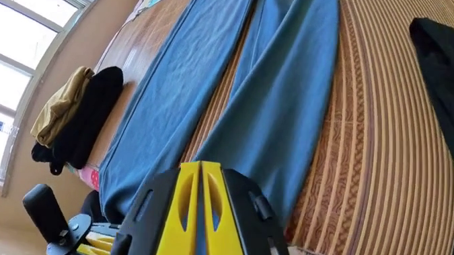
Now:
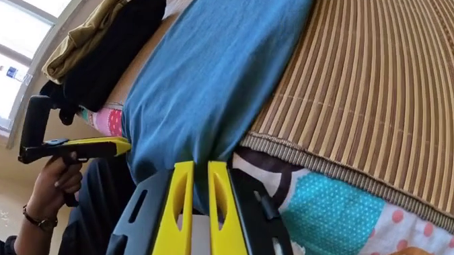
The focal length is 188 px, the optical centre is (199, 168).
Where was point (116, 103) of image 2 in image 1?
[94, 165]
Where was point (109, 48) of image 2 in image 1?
[84, 118]
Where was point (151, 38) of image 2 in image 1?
[115, 106]
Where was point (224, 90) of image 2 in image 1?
[149, 172]
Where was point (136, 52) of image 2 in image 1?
[105, 118]
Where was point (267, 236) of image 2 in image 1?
on the gripper
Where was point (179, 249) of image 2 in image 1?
moved
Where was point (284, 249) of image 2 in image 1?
on the gripper
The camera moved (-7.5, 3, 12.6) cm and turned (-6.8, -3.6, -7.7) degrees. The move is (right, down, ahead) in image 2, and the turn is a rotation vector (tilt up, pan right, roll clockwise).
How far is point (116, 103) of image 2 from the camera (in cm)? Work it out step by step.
Match in image 1: (94, 165)
Lens distortion: too large to triangulate
Depth by eye: about 35.1 cm
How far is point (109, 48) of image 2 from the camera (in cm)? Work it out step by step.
Match in image 1: (84, 118)
Lens distortion: too large to triangulate
Depth by eye: about 35.8 cm
